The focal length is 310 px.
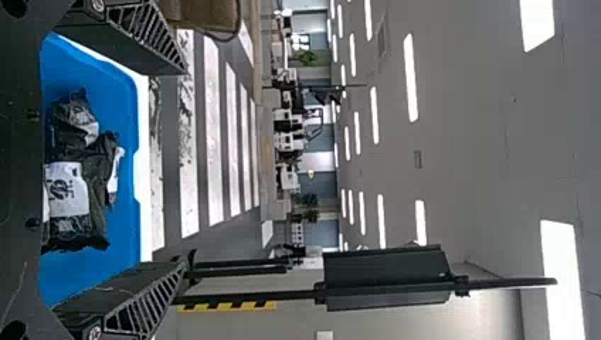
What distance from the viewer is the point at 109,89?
476 millimetres

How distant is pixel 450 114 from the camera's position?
11.102ft

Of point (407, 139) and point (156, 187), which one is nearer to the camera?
point (156, 187)

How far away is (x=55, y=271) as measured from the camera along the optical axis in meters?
0.41

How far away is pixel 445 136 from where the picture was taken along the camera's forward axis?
351.4 cm

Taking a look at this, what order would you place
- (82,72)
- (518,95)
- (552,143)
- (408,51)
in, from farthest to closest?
1. (408,51)
2. (518,95)
3. (552,143)
4. (82,72)

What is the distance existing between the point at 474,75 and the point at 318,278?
7.845ft

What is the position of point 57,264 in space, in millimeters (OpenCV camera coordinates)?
(-342, 134, 427)

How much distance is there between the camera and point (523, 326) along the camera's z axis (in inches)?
90.68

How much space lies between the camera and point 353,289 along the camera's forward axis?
1656 millimetres

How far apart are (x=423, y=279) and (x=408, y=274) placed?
0.259 feet

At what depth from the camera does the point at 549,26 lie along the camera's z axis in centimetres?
194.2

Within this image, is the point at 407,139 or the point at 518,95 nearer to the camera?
the point at 518,95

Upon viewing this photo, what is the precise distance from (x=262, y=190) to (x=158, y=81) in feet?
15.78

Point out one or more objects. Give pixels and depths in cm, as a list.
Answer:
- packets (91, 189): 37.8 cm

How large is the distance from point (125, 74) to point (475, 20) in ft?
10.55

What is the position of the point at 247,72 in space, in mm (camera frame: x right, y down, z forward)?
(-1037, -1860, 5933)

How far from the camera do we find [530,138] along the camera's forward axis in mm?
2156
